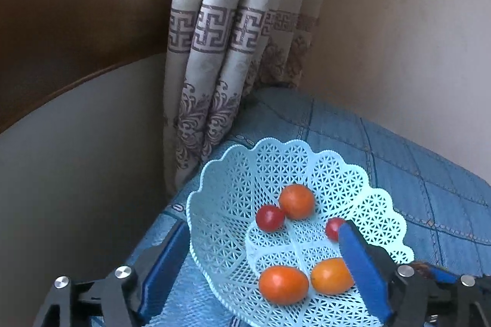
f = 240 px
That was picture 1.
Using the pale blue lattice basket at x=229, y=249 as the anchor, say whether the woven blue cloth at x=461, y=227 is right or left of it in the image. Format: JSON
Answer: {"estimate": "right"}
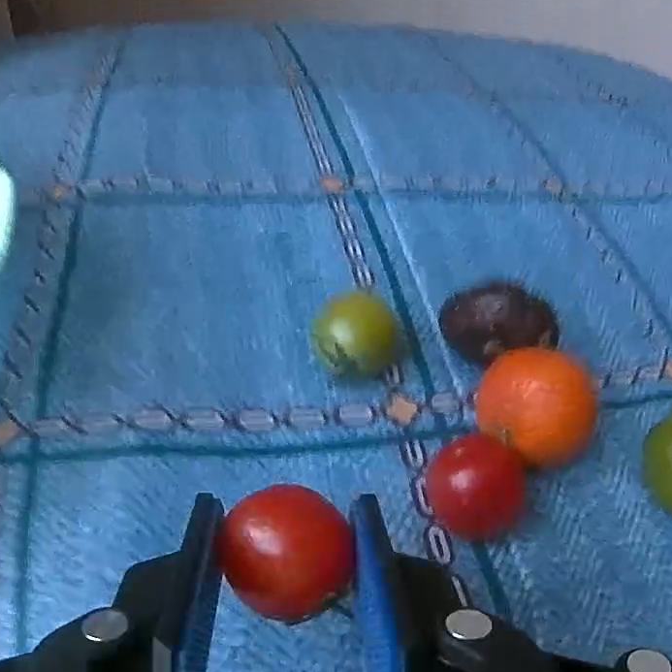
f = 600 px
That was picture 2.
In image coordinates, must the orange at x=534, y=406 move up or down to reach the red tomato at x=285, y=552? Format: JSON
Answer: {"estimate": "down"}
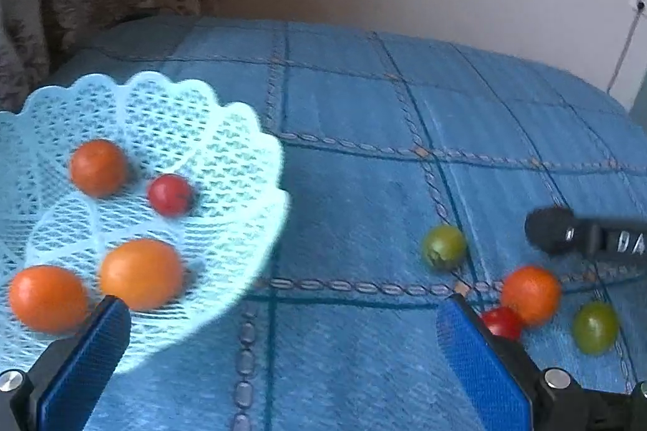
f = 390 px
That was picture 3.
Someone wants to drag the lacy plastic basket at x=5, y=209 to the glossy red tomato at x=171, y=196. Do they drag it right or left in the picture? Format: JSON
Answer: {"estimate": "right"}
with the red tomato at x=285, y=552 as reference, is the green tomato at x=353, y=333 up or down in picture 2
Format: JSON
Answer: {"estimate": "up"}
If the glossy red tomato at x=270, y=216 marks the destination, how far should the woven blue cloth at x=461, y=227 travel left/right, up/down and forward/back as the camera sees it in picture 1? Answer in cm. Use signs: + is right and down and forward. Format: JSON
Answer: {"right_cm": -36.7, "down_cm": -6.9, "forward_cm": -9.3}
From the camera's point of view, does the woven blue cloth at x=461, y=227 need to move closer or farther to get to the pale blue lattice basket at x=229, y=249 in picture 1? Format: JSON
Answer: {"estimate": "closer"}
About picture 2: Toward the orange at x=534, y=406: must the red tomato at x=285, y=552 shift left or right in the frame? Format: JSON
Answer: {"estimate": "right"}
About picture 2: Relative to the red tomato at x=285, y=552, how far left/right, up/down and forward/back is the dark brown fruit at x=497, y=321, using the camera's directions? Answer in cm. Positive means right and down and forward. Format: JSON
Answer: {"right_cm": 6.7, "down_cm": -4.9, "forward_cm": 7.3}
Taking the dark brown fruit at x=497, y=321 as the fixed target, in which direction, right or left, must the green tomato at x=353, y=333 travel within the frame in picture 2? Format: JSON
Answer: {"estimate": "right"}
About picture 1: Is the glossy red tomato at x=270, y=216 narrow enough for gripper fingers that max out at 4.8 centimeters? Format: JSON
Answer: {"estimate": true}
